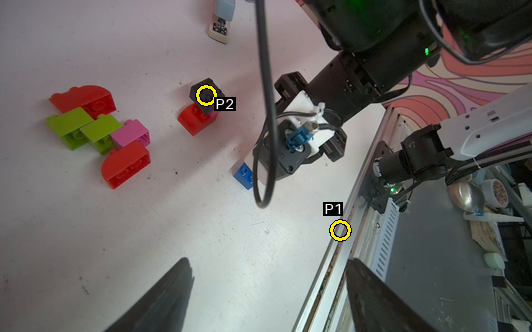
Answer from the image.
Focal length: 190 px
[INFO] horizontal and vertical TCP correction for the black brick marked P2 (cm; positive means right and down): [-7.7, -5.3]
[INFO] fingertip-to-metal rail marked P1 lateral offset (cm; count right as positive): 13.6
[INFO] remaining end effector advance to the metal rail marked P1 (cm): 19.0
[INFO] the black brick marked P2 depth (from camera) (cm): 23.9
